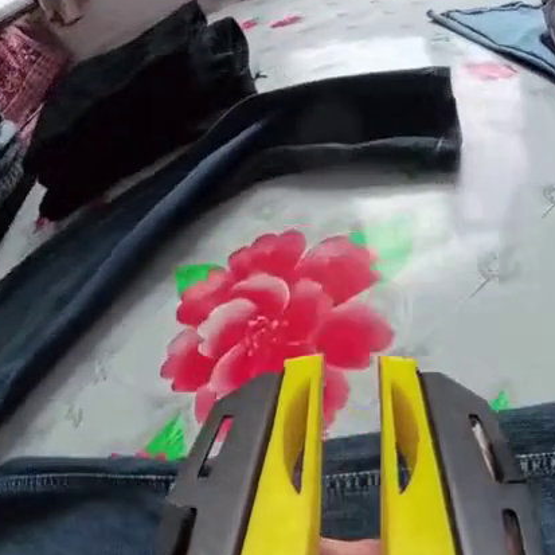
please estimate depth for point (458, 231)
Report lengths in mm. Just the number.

314

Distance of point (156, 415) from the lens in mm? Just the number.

304

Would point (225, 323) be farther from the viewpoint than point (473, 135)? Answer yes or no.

no

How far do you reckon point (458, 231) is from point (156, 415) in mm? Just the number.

311

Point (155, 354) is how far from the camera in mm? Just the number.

346

